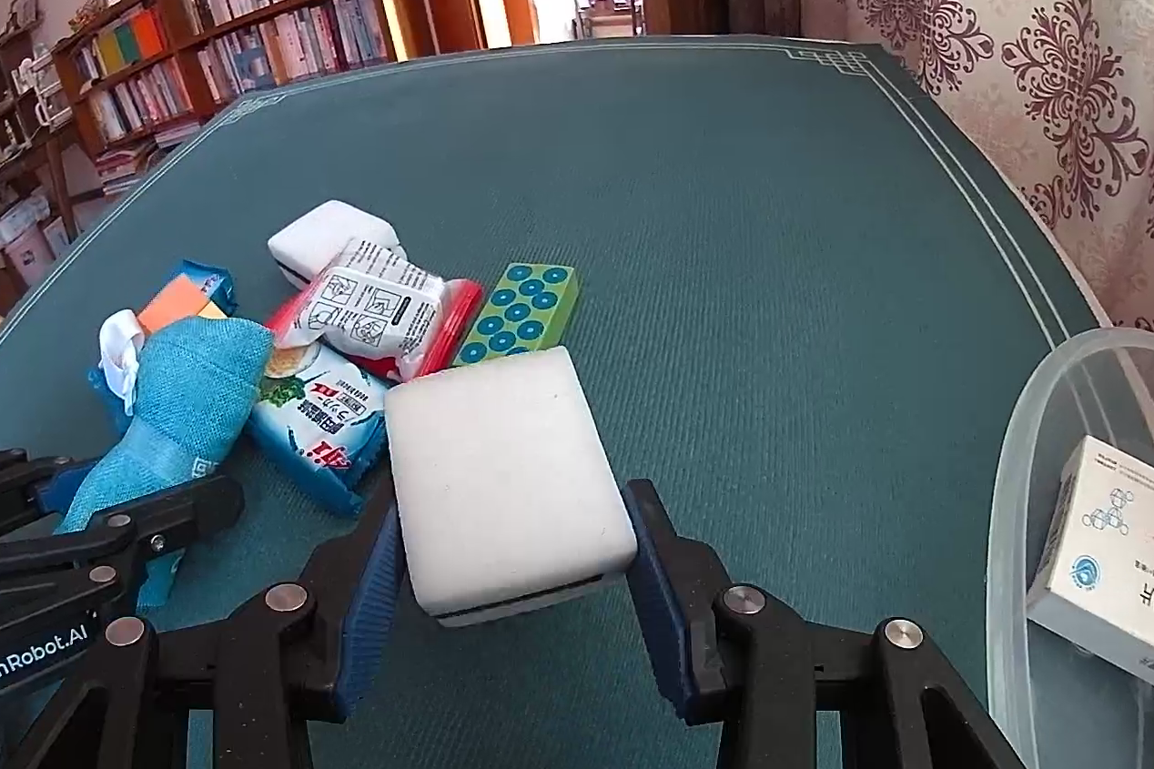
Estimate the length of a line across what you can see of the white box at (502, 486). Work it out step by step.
Actual size ≈ 4.2 cm
Edge pixels: (398, 511), (608, 461)
Apparent size = √((608 - 398)² + (511 - 461)²) = 216 px
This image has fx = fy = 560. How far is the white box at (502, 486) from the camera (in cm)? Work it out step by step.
Distance = focal length × actual size / apparent size = 560 × 4.2 / 216 = 10.9 cm
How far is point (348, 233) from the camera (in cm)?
25.3
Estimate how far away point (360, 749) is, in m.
0.118
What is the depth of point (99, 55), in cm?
155.0
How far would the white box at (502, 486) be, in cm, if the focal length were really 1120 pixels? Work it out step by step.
Distance = focal length × actual size / apparent size = 1120 × 4.2 / 216 = 21.8 cm
